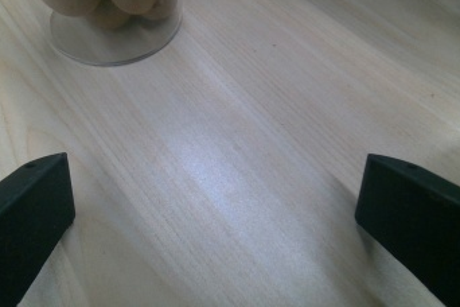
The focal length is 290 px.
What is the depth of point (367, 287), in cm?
11.1
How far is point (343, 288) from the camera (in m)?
0.111
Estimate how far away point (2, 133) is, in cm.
14.4
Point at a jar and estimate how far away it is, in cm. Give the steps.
Position in the image: (113, 20)
Edges: (50, 24), (179, 24)
Span in the image = 179 - 50 = 129 px
True span ≈ 7.9 cm
Depth = focal length * true span / span in the image = 290 * 7.9 / 129 = 17.8 cm
